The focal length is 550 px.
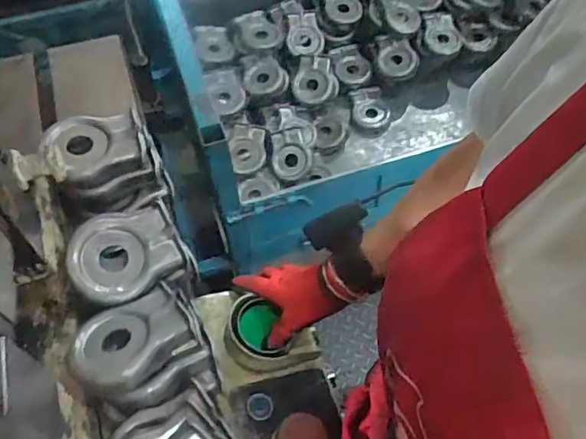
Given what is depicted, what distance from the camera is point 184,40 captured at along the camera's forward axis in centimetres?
111.0

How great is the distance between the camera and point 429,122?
4.123 feet

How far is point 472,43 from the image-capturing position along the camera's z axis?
124.1cm

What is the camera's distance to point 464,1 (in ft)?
4.02

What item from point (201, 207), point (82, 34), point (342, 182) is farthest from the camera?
point (201, 207)

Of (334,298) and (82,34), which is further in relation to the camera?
(82,34)

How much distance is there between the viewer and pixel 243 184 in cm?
119.5

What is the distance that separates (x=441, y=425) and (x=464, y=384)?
0.03 m

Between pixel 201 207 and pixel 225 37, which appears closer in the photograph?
pixel 225 37

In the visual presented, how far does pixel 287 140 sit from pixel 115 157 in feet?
1.92

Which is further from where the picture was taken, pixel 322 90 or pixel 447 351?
pixel 322 90

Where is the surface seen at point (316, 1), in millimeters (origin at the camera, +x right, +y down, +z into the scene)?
(54, -499, 1264)

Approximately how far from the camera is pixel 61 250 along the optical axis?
62.7 cm

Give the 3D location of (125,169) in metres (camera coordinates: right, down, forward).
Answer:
(-0.204, -0.060, 0.674)

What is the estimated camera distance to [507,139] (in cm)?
30.3

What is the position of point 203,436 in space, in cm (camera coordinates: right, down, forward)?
(-8.3, 20.2, 51.5)

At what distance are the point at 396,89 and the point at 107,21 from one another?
3.463 ft

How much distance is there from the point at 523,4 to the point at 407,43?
27.1cm

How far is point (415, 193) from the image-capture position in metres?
0.52

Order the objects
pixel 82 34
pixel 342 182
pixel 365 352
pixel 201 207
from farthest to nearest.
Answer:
pixel 201 207 > pixel 82 34 > pixel 342 182 > pixel 365 352

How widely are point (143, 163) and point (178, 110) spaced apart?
1.01m

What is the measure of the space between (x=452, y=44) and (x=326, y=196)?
49.7cm

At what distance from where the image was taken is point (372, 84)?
1.27 m
